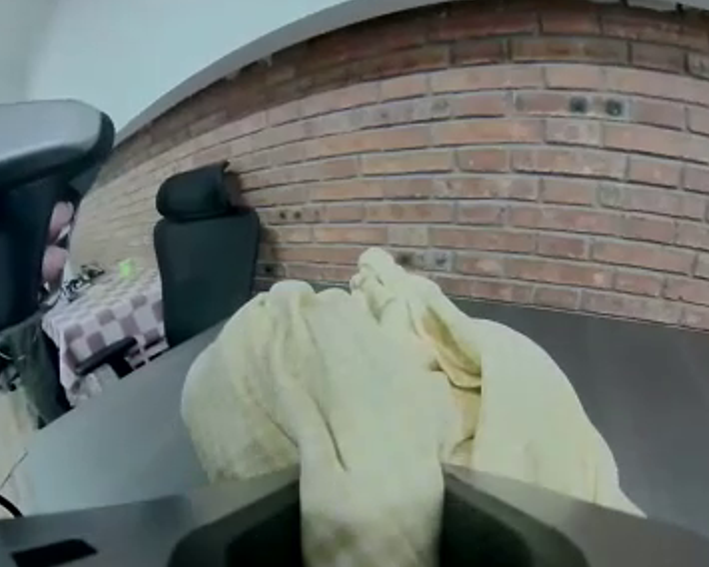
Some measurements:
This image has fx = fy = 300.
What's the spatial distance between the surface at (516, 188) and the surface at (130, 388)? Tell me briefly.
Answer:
About 84.3 cm.
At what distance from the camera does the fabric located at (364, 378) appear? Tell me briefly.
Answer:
It's about 10.8 cm away.
